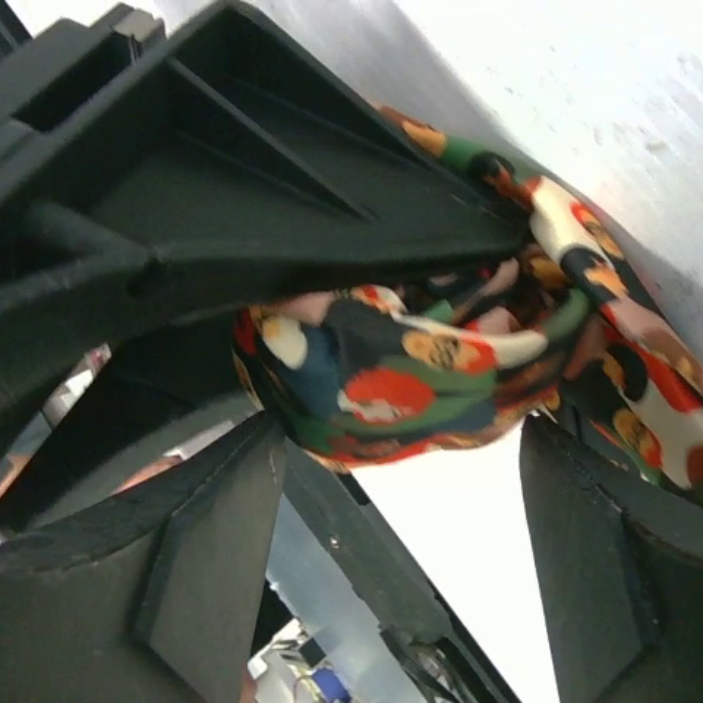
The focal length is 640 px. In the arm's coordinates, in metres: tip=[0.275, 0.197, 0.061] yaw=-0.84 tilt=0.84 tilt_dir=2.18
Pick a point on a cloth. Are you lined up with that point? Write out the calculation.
Cloth: pixel (397, 372)
Going straight down, the gripper lands at: (399, 428)
Gap right in the image ~ 0.010 m
Gap up in the image ~ 0.034 m
Image right, in the arm's axes = (cos(yaw), sin(yaw)) = (cos(-0.84), sin(-0.84)) = (0.667, -0.745)
Image up, in the arm's axes = (-sin(yaw), cos(yaw)) = (0.745, 0.667)
Move = gap right * image right + gap up * image up = 0.010 * (0.667, -0.745) + 0.034 * (0.745, 0.667) = (0.032, 0.015) m
Target = tip + move = (0.275, 0.197) + (0.032, 0.015) = (0.307, 0.212) m
Distance to move = sqrt(0.032**2 + 0.015**2) = 0.035 m
Lined up (within 0.02 m)? 0.035 >= 0.02, so no
